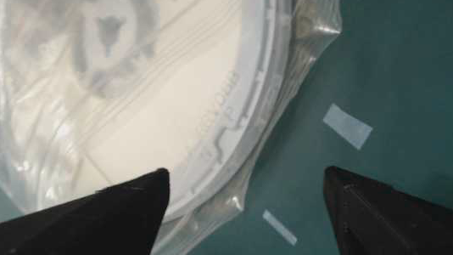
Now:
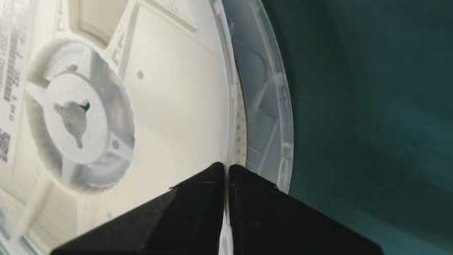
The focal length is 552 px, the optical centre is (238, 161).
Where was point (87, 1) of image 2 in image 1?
out of view
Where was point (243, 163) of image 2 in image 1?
moved
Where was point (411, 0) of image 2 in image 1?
out of view
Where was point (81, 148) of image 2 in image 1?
moved
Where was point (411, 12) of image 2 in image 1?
out of view
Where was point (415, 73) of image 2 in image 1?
out of view
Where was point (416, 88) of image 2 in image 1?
out of view
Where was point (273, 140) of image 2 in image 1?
moved
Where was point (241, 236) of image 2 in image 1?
on the gripper
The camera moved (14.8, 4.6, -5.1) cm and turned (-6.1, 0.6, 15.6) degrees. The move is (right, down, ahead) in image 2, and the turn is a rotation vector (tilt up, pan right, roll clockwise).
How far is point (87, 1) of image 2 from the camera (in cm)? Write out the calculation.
Match in image 1: out of view, so can't triangulate
Estimated depth ≈ 19.5 cm
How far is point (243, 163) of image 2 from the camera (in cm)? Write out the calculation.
Match in image 1: it moved, so can't triangulate
Estimated depth ≈ 16.6 cm
